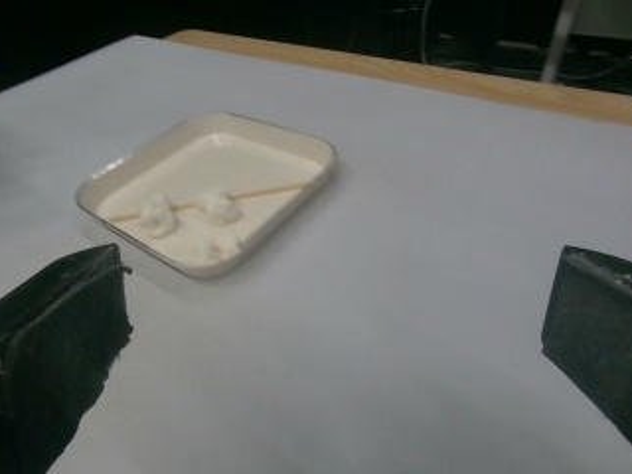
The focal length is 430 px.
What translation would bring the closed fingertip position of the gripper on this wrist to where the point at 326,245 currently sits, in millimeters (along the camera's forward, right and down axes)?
(155, 5, -3)

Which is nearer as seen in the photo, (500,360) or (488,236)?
(500,360)

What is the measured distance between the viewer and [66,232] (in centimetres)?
29.5

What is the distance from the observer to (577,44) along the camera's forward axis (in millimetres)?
1723

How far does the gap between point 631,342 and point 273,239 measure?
217mm

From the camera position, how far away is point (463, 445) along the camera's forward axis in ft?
0.59

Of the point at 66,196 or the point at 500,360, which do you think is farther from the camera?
the point at 66,196

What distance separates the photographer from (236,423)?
19.0 centimetres

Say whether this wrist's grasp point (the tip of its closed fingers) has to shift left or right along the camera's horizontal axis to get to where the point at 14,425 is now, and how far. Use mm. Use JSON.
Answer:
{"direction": "left", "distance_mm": 42}

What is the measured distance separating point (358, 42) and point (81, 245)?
5.042ft

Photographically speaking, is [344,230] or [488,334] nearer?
[488,334]

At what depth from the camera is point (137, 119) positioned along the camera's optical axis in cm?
41.4

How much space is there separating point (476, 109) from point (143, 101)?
328 millimetres

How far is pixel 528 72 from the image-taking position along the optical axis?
1.74 m

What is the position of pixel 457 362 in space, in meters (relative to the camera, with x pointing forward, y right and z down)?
(0.207, 0.066, 0.059)

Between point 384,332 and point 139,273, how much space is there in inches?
5.98

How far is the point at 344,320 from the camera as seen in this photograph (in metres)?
0.23

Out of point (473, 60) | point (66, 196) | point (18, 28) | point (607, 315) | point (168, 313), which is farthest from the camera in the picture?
point (473, 60)

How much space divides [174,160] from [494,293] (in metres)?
0.26

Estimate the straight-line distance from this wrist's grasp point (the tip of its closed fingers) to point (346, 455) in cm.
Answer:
10.6

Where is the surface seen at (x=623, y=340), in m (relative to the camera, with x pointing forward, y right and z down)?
(0.073, 0.050, 0.017)

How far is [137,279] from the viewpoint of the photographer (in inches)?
10.10

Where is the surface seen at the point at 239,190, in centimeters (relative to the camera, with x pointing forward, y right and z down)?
(31.3, -5.6, -3.4)

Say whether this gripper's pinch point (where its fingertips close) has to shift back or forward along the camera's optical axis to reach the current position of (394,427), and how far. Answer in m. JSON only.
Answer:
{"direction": "forward", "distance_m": 0.073}

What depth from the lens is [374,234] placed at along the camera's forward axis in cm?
27.3

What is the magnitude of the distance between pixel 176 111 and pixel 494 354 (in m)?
0.36

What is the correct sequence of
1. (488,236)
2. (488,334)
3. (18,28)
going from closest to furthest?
1. (488,334)
2. (488,236)
3. (18,28)
